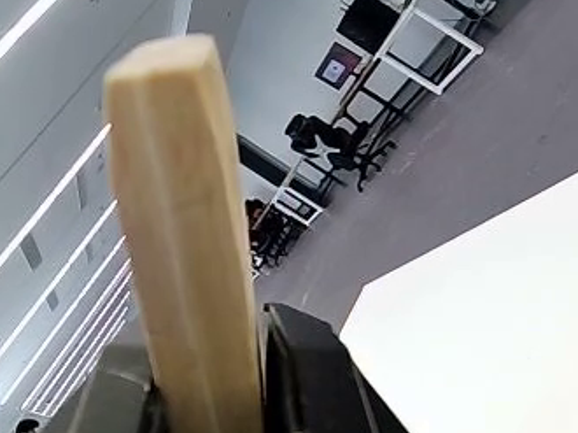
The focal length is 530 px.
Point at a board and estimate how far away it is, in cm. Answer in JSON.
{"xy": [172, 137], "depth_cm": 6.0}
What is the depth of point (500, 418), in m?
0.374
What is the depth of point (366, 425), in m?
0.067
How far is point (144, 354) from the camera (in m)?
0.077
